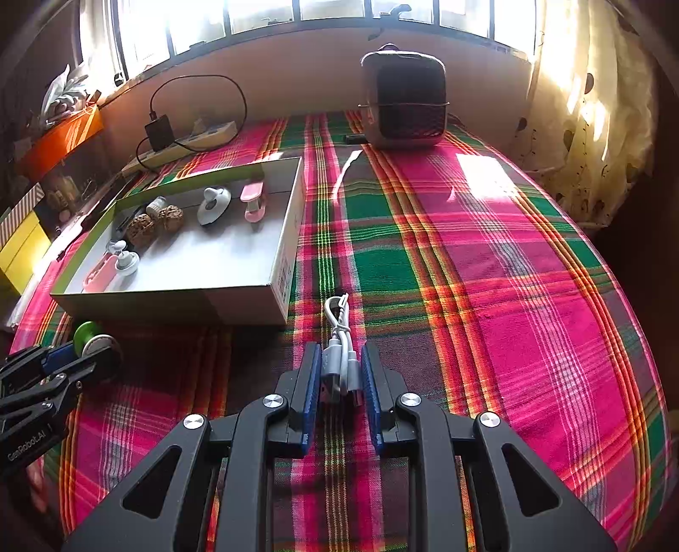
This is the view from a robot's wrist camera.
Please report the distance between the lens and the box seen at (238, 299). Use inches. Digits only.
4.9
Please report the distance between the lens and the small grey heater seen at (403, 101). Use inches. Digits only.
9.7
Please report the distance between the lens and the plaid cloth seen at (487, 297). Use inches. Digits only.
5.8
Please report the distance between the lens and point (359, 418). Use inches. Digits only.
4.4
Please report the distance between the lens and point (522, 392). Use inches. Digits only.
4.2
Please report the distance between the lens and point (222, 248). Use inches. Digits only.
7.5
